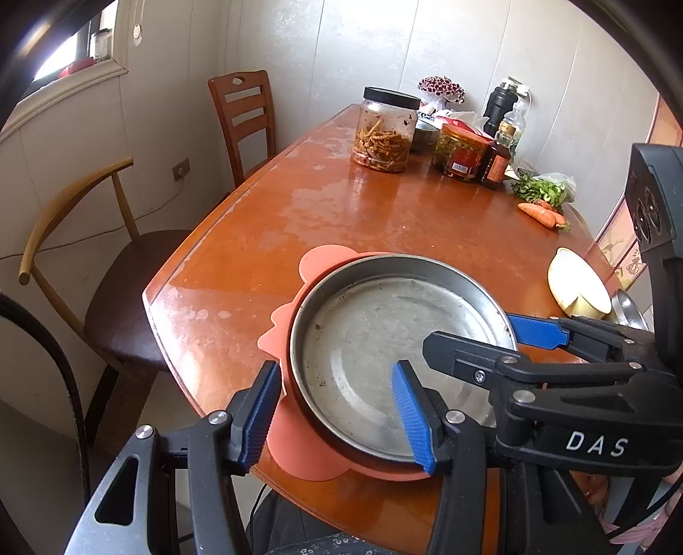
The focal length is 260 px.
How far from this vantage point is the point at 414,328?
0.168m

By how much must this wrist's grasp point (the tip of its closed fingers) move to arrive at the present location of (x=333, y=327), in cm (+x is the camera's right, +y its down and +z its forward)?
(-0.3, -1.7, 3.1)

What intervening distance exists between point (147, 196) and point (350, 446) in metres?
1.096

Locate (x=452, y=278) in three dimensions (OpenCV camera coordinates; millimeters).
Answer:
(81, -14, 174)

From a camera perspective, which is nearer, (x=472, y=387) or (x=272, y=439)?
(x=272, y=439)

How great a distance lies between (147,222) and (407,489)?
1.137 m

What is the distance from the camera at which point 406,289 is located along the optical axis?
18.3 centimetres

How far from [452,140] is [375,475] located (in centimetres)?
50.8

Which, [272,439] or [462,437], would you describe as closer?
[462,437]

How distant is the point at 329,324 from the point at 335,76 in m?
1.218

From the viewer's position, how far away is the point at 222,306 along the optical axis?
18.9cm

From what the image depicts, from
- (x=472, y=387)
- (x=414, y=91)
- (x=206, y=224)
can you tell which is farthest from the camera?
(x=414, y=91)

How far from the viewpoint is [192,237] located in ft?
0.777

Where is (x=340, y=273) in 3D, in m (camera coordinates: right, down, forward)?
(0.002, -0.016, 0.173)

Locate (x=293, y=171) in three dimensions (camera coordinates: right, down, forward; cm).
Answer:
(-6.6, -18.7, 35.1)

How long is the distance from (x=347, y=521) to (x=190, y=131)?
1.321 m

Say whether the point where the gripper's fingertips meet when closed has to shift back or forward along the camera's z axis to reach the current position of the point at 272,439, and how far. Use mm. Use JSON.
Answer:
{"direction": "back", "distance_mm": 23}

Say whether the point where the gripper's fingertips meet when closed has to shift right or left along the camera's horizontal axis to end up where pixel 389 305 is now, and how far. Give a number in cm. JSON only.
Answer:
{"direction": "right", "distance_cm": 3.5}

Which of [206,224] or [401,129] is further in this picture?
[401,129]

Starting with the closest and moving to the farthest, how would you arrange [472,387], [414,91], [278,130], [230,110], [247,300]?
[472,387] → [247,300] → [230,110] → [414,91] → [278,130]

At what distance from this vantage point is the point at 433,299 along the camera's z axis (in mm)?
179

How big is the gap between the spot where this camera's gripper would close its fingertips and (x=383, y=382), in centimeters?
3.2

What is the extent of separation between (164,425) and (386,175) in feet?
3.281

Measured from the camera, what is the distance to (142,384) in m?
0.725

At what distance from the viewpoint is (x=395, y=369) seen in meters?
0.116

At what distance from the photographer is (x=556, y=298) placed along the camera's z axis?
0.782ft

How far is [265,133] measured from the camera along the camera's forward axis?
3.545 feet
